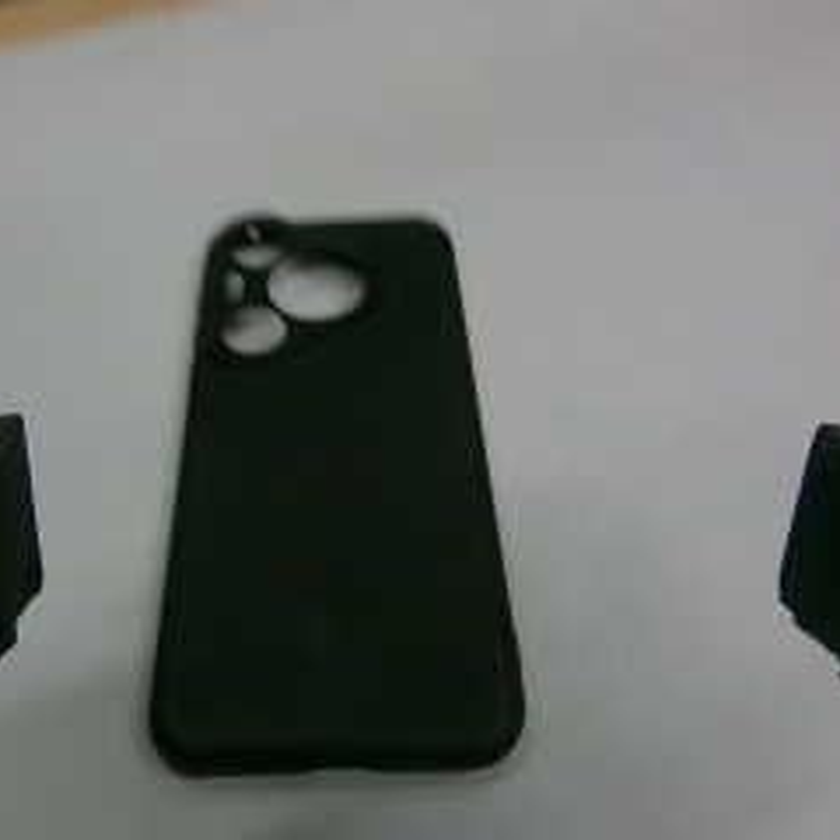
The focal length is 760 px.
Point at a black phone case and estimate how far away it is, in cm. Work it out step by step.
Location: (334, 509)
Edges: (176, 497), (491, 497)
Size in the image = 491 - 176 = 315 px
Real size: about 7.6 cm
Depth = focal length * real size / size in the image = 760 * 7.6 / 315 = 18.3 cm
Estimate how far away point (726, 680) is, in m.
0.16
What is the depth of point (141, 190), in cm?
26.3
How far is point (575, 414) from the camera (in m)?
0.20
